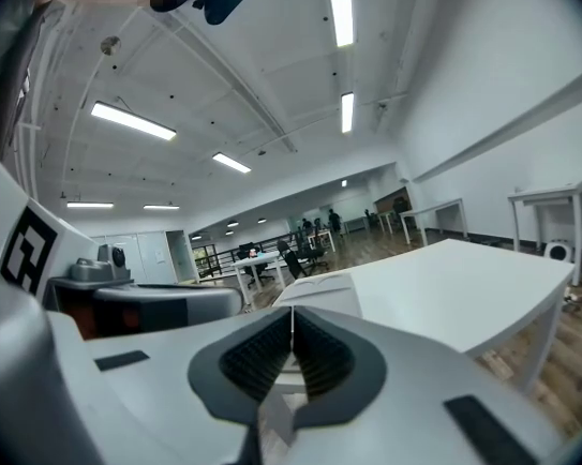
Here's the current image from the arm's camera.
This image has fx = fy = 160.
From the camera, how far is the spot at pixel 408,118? 2.496 m
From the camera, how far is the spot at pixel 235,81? 1.827 m
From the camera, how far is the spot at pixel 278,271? 2.362 m
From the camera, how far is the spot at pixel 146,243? 4.260 m
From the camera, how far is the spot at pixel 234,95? 2.215 m
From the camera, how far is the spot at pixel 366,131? 3.832 m
